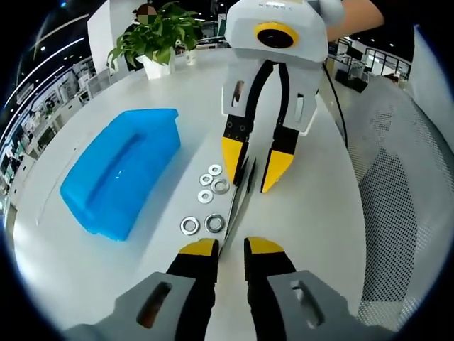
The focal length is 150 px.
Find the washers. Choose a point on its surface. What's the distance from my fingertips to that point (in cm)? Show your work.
Where the fingertips would meet: at (234, 241), depth ≈ 11.6 cm
Washers: at (214, 224), depth ≈ 13.3 cm
Ahead = object depth - fingertip depth = 13.3 - 11.6 = 1.7 cm
Right of the fingertips ≈ -1.8 cm
Down from the fingertips ≈ -0.9 cm
Distance = √(ahead² + right² + down²) = √(1.7² + (-1.8)² + (-0.9)²) = 2.6 cm
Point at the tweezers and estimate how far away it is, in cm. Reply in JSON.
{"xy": [237, 202], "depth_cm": 14.6}
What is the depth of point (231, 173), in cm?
14.8
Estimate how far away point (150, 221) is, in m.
0.133
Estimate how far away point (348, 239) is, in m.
0.109
